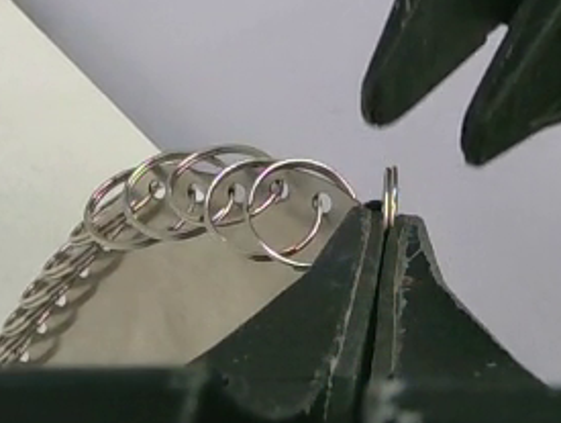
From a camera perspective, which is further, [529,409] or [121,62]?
[121,62]

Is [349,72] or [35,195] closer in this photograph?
[35,195]

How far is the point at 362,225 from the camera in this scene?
5.22 inches

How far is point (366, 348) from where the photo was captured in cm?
8.6

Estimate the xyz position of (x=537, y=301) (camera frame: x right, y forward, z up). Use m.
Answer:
(0.254, 0.775, -0.089)

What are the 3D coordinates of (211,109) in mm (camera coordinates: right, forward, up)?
(-71, 867, 109)

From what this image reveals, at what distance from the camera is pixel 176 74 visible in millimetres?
875

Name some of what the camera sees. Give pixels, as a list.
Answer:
- ring [392, 191]

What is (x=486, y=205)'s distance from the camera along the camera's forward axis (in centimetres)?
77.6

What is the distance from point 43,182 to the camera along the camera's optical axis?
673mm

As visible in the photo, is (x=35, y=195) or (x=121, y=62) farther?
(x=121, y=62)

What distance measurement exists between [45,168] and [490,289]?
16.75 inches

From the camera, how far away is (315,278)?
0.108 meters

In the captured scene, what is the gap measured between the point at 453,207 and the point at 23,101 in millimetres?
409

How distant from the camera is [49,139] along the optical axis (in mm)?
722

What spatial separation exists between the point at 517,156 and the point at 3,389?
0.759 meters

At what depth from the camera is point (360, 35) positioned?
793 millimetres
